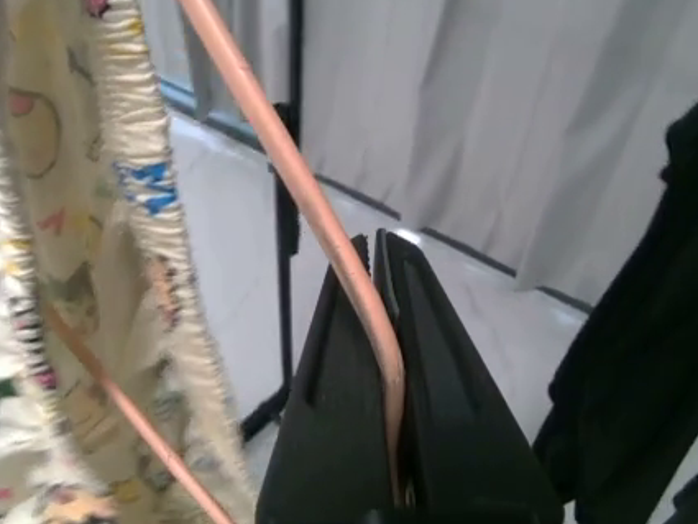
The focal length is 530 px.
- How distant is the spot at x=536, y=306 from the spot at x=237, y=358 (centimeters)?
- Roughly 86.1 centimeters
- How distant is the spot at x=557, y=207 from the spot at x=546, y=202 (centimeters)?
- Roughly 3.4 centimeters
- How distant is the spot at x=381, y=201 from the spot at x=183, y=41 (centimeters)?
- Roughly 98.3 centimeters
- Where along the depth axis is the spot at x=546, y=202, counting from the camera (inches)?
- Roughly 56.3 inches
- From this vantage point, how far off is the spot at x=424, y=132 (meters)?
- Roughly 1.552 meters
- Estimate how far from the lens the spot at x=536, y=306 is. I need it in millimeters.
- Roughly 1557 millimeters
